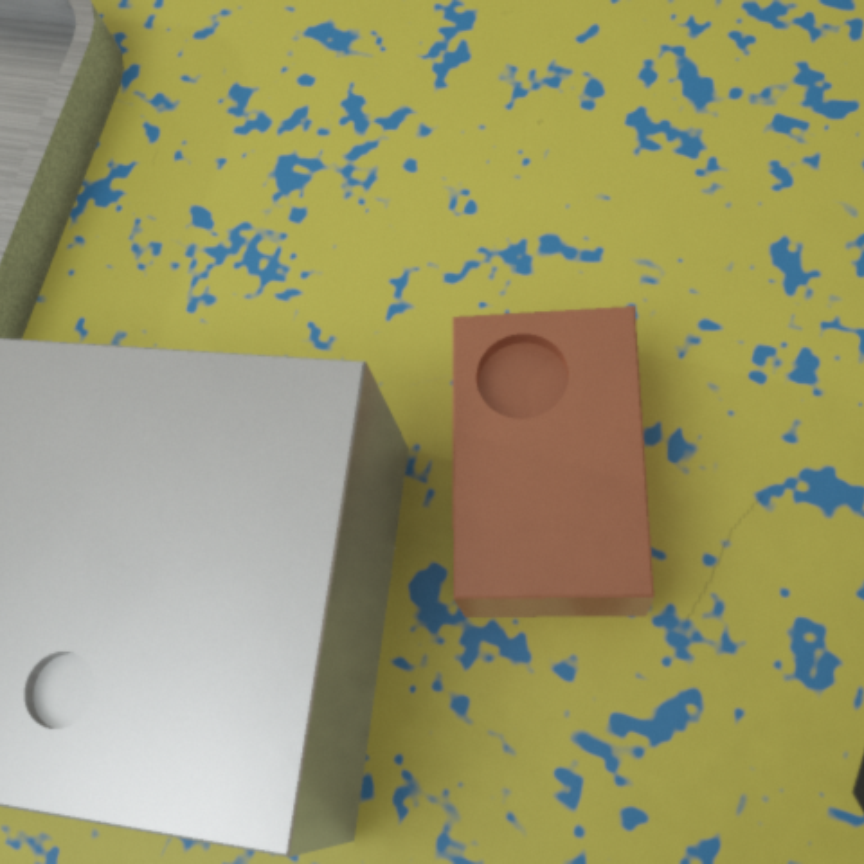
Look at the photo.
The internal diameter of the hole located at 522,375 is 0.020 m.
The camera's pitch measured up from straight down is 20°.
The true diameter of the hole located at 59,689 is 0.014 m.
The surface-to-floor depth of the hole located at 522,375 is 0.005 m.
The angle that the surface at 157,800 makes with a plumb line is 90°.
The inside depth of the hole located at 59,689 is 0.003 m.
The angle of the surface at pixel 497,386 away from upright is 90°.
